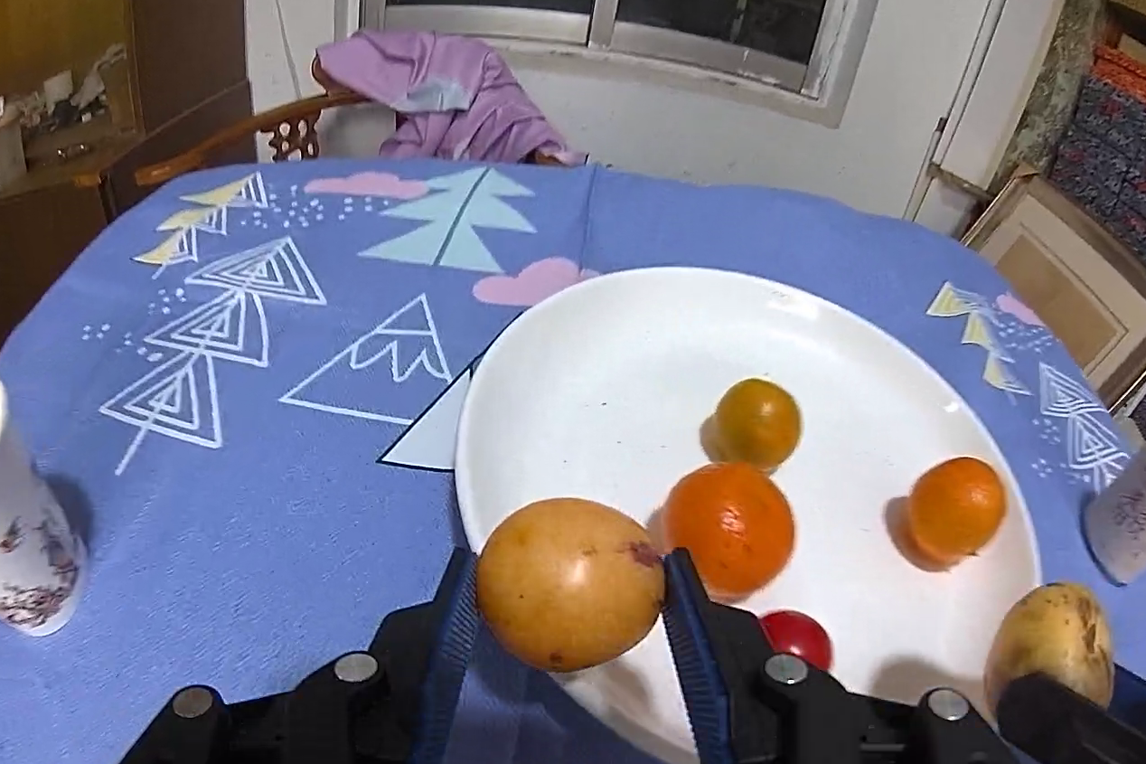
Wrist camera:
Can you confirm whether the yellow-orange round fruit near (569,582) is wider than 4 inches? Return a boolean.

false

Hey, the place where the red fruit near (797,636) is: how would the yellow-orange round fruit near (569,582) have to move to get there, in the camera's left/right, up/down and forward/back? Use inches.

right by 2.7, down by 1.3, forward by 1.7

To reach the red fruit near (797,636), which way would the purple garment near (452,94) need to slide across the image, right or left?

right

